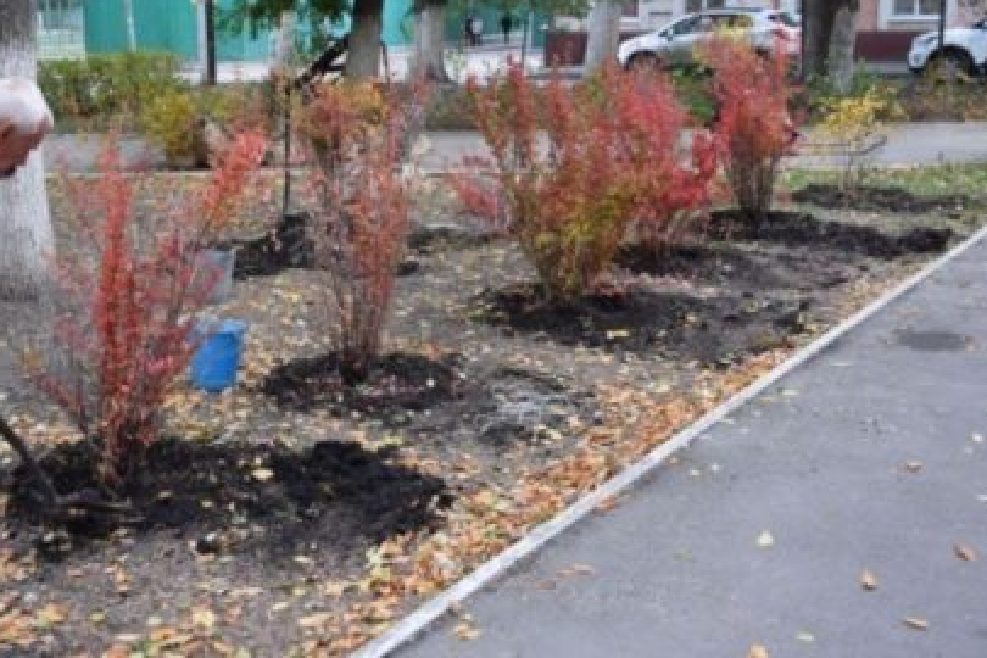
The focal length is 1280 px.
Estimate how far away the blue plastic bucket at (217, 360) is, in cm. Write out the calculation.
Edges: (224, 319), (210, 393)
Physical size ≈ 34.3 cm
Size in pixels = √((224 − 210)² + (393 − 319)²) = 75 px
Distance = focal length × physical size / size in pixels = 1280 × 34.3 / 75 = 585.4 cm
